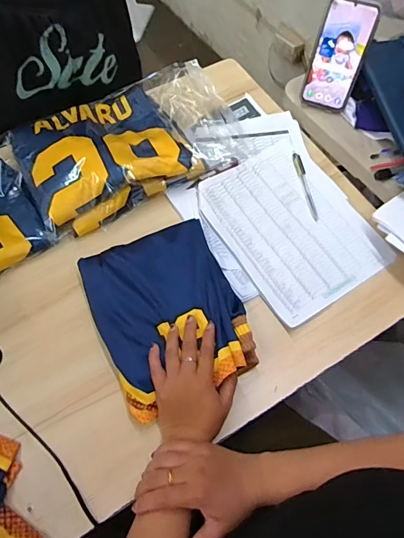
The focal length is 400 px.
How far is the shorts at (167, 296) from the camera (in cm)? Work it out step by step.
Edge pixels: (89, 256), (154, 420)
Actual size ≈ 24.2 cm
Apparent size = √((154 - 89)² + (420 - 256)²) = 176 px
Depth = focal length × actual size / apparent size = 400 × 24.2 / 176 = 55.0 cm
